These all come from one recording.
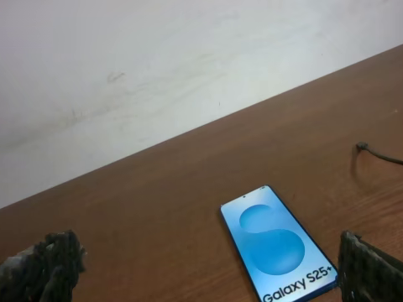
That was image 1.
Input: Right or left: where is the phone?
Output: right
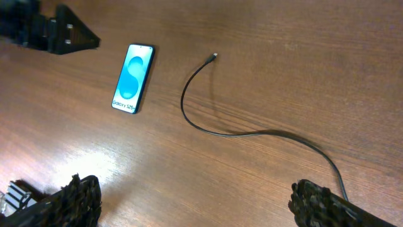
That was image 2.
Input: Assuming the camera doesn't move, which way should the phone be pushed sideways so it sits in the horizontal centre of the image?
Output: right
